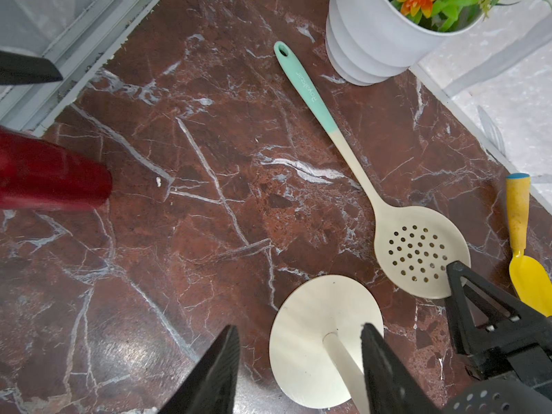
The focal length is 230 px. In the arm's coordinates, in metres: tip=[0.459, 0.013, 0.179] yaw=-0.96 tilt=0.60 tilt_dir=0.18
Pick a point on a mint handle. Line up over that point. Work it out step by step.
Mint handle: pixel (306, 88)
Going straight down, the gripper lands at: (260, 266)
Error right in the image ~ 0.049 m
Error up in the image ~ 0.184 m
Image right, in the arm's axes = (cos(yaw), sin(yaw)) = (cos(-0.96), sin(-0.96)) = (0.574, -0.819)
Image up, in the arm's axes = (-sin(yaw), cos(yaw)) = (0.819, 0.574)
Move = error right * image right + error up * image up = 0.049 * (0.574, -0.819) + 0.184 * (0.819, 0.574) = (0.179, 0.065) m
Target = tip + move = (0.459, 0.013) + (0.179, 0.065) = (0.638, 0.078) m
Distance to move = sqrt(0.179**2 + 0.065**2) = 0.190 m
Already lined up (within 0.02 m)? 0.190 >= 0.02, so no
